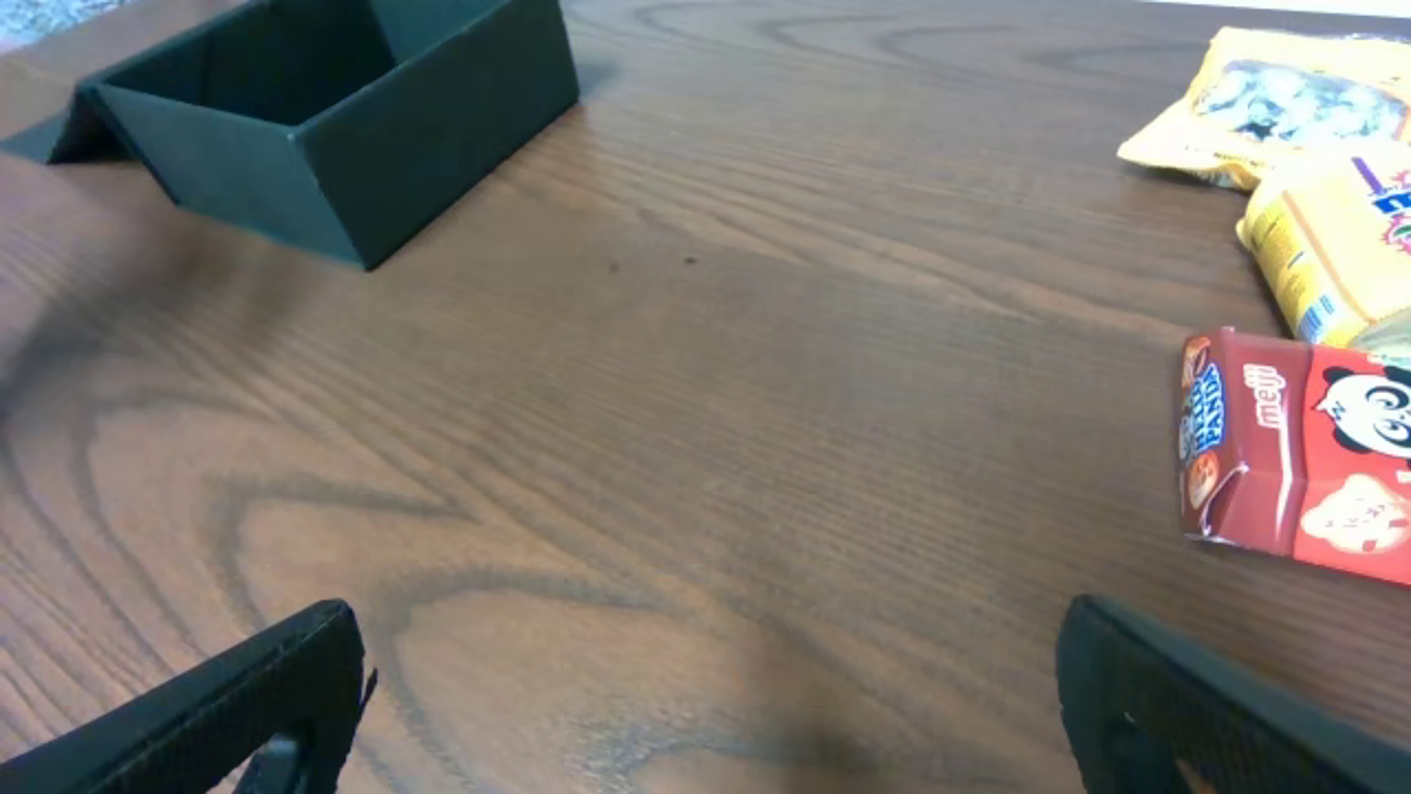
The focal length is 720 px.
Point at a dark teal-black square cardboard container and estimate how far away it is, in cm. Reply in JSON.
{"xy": [325, 76], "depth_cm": 50.2}
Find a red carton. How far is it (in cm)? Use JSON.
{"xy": [1295, 409], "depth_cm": 20.5}
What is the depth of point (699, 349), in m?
0.313
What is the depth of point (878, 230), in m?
0.353
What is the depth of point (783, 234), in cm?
36.0
